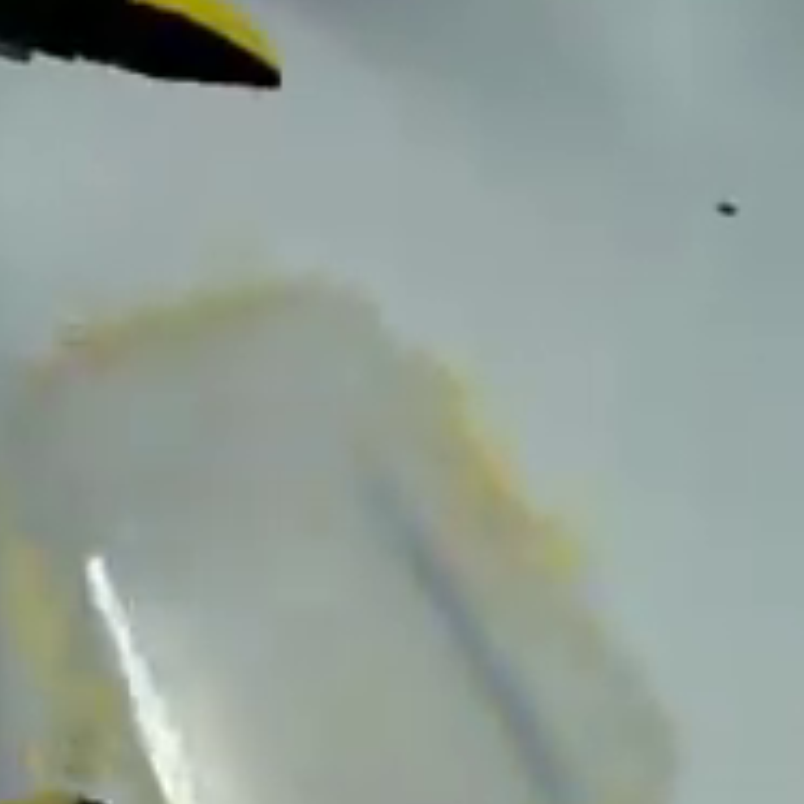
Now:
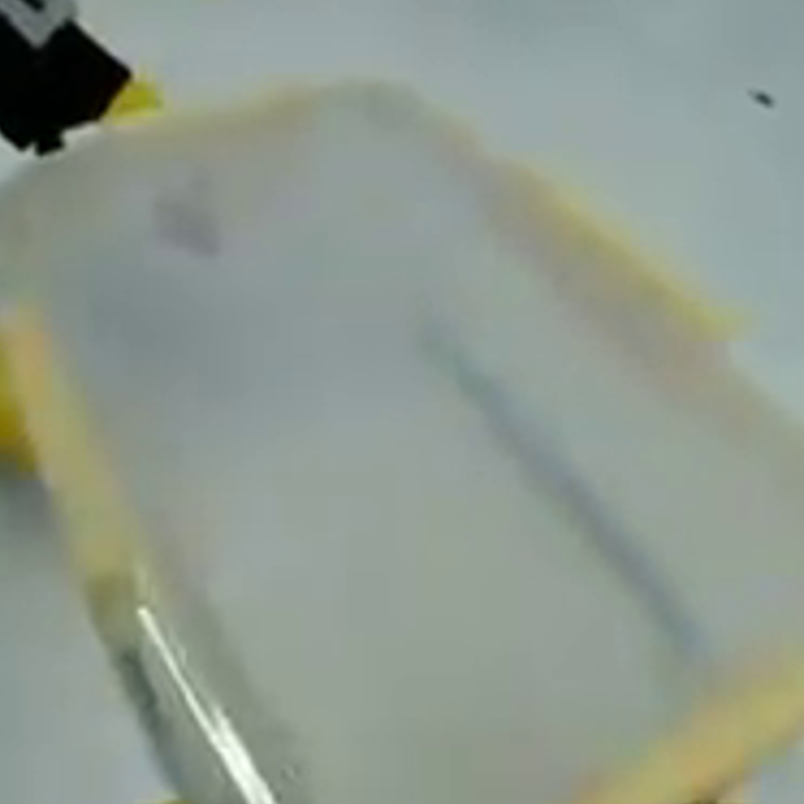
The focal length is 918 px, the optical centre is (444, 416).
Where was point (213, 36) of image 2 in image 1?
[217, 130]
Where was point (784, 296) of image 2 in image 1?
[708, 424]
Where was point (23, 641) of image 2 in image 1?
[29, 716]
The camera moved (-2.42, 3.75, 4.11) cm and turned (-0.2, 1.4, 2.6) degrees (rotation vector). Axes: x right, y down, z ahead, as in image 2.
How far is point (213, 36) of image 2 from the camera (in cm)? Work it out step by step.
Same point in image 1: (217, 130)
Lens distortion: too large to triangulate
Depth: about 40.1 cm
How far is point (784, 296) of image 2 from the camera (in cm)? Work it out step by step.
Same point in image 1: (708, 424)
Lens distortion: too large to triangulate
Depth: about 28.9 cm
